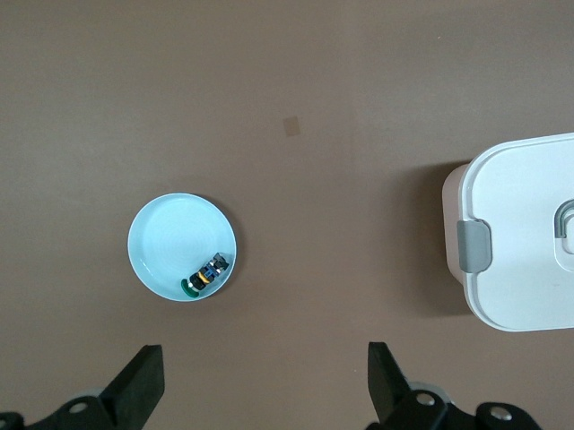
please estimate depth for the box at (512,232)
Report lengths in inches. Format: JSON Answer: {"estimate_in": 16}
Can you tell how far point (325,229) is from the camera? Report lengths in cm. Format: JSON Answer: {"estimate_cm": 58}
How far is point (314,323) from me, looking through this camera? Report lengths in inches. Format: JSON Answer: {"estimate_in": 24}
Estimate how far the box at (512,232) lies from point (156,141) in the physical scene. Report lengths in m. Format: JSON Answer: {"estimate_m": 0.54}
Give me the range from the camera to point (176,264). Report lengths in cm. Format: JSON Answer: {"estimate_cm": 60}
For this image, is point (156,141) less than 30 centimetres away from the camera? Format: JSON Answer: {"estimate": false}
